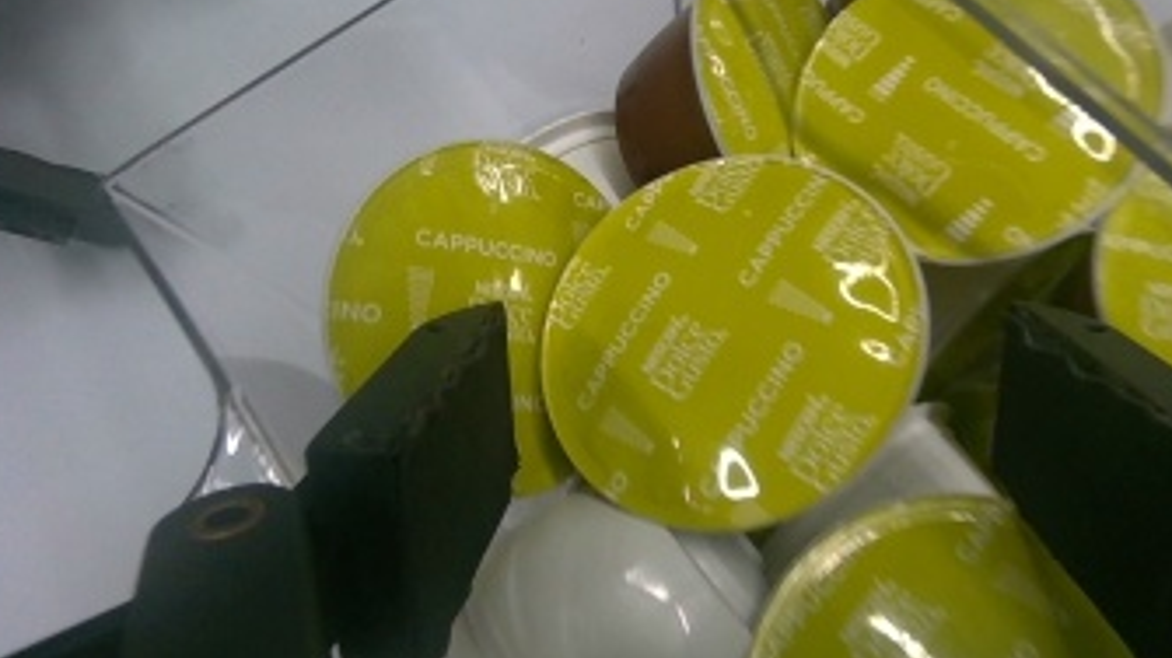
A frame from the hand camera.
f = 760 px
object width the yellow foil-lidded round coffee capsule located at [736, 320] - 52 millimeters
